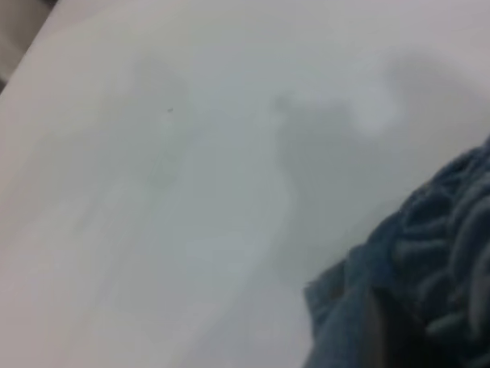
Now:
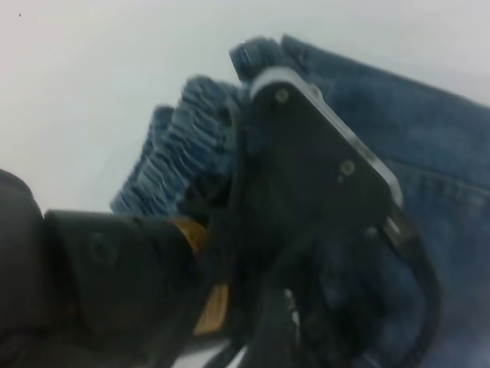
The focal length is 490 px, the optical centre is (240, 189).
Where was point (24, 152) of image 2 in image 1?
[122, 259]
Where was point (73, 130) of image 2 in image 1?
[198, 247]
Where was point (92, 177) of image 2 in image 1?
[208, 322]
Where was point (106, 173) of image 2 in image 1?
[231, 322]
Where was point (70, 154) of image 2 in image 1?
[184, 279]
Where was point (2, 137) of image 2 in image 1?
[100, 233]
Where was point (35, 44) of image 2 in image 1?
[176, 131]
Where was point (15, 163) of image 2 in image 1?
[105, 270]
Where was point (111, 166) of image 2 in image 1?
[242, 314]
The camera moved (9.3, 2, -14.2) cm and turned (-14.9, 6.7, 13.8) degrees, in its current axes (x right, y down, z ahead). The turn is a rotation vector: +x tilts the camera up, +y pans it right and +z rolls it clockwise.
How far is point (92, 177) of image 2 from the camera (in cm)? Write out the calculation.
In image 1: (208, 322)
Lens distortion: small
With the camera's turn undone = (208, 322) rotated by (14.9, -6.7, -13.8) degrees = (169, 204)
Parallax in x = 169 - 92 = 77 px
Pixels from centre = 169 - 240 = -71 px
Depth = (focal length · move right - pixels from centre · move ahead) / parallax = (490 · 9.3 - (-71) · (-14.2)) / 77 = (4557 - 1008.2) / 77 = 3548.8 / 77 = 46.1 cm
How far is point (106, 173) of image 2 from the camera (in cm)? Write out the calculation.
In image 1: (231, 322)
Lens distortion: small
With the camera's turn undone = (231, 322) rotated by (14.9, -6.7, -13.8) degrees = (191, 198)
Parallax in x = 191 - 106 = 85 px
Pixels from centre = 191 - 240 = -49 px
Depth = (focal length · move right - pixels from centre · move ahead) / parallax = (490 · 9.3 - (-49) · (-14.2)) / 85 = (4557 - 695.8) / 85 = 3861.2 / 85 = 45.4 cm
